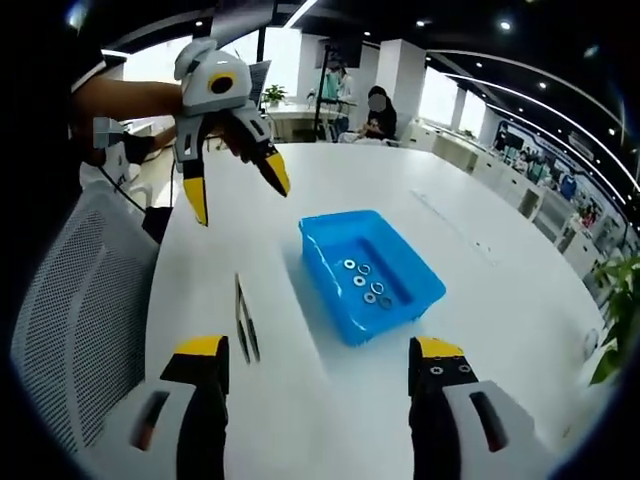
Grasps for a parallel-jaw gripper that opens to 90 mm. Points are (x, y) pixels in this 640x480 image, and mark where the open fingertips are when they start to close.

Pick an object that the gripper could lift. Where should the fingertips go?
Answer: [[305, 295], [340, 273]]

